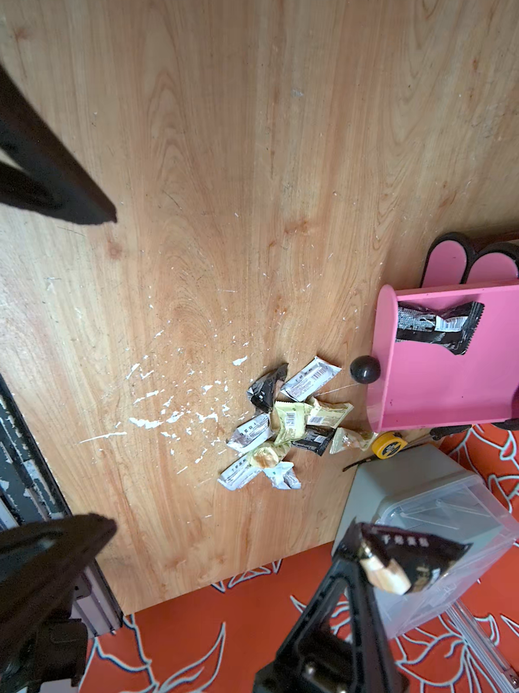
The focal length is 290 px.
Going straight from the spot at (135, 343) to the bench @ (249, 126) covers 22.0 cm.
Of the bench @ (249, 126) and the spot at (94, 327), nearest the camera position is the bench @ (249, 126).
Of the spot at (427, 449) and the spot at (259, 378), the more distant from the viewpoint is the spot at (427, 449).
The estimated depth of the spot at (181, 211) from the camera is 26.7 cm.
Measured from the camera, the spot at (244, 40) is 22.8 cm away.
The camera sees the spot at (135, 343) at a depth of 31.2 cm.
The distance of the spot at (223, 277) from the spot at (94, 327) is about 12.9 cm.
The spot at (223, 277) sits 30.7 cm from the camera.
